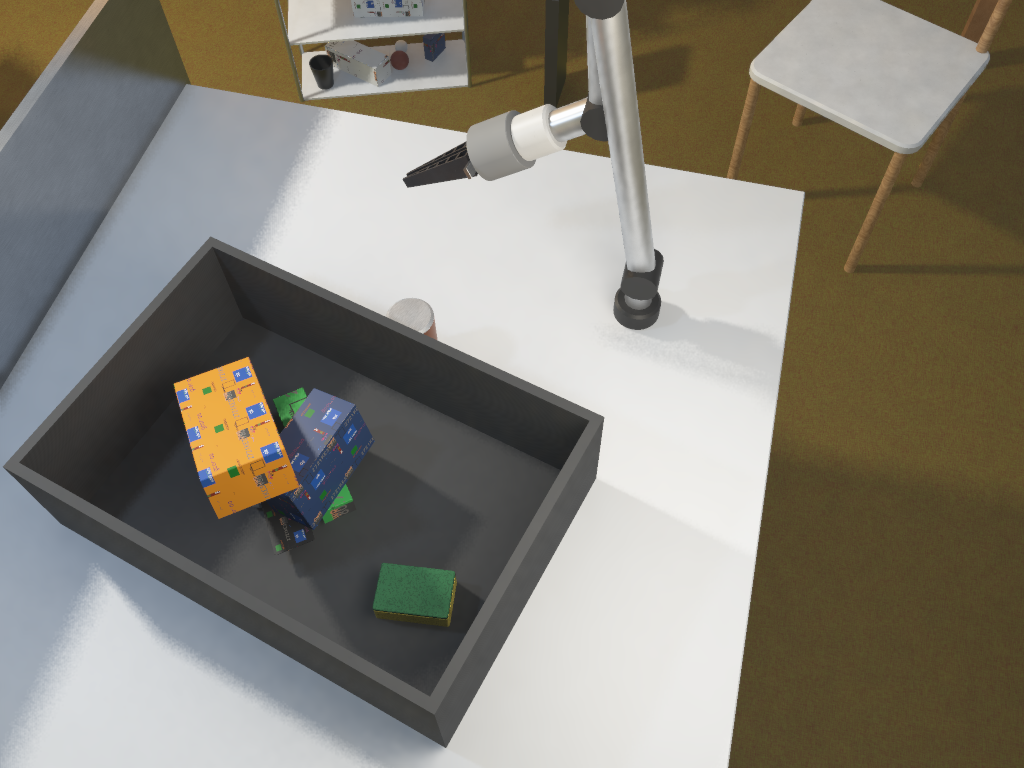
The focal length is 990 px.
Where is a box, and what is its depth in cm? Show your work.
Location: (321, 455)
Endpoints: (276, 511), (350, 403)
Span in the image = √((350 − 276)² + (511 − 403)²) = 131 px
Actual span ≈ 16.6 cm
Depth = focal length × actual span ÷ span in the image = 990 × 16.6 ÷ 131 = 125.5 cm
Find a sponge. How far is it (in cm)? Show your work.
Location: (415, 594)
Endpoints: (376, 589), (453, 599)
Span in the image = √((453 − 376)² + (599 − 589)²) = 78 px
Actual span ≈ 9.6 cm
Depth = focal length × actual span ÷ span in the image = 990 × 9.6 ÷ 78 = 121.8 cm
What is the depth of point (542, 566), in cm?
124.4
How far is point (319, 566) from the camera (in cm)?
127.9
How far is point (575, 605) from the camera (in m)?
1.25
